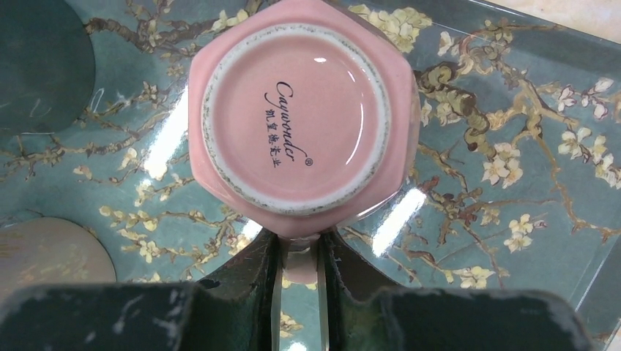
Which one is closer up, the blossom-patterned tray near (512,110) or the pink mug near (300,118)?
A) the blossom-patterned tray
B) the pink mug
B)
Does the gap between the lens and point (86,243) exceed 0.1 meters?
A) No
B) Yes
B)
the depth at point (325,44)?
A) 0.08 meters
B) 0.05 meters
A)
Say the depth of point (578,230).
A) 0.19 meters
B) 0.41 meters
A)
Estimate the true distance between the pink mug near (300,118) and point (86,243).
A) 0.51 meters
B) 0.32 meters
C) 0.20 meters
C)
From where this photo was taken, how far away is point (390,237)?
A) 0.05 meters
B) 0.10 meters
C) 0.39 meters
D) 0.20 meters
D)
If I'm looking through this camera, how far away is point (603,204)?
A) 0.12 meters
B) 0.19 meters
B)
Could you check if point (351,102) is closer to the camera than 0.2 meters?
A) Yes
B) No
A)
